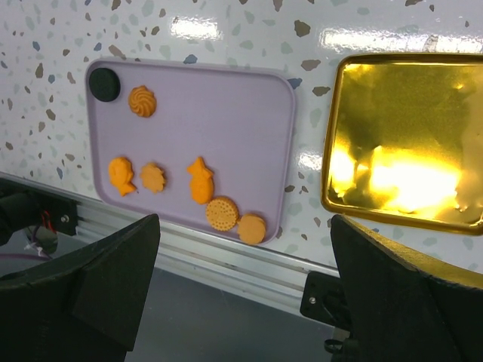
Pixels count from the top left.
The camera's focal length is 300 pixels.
Which side of centre, right or left, is the only one the orange swirl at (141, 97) is present in?
Left
Ignoring the half of the frame that the orange swirl is in, which half remains to look at, left or right?
Right
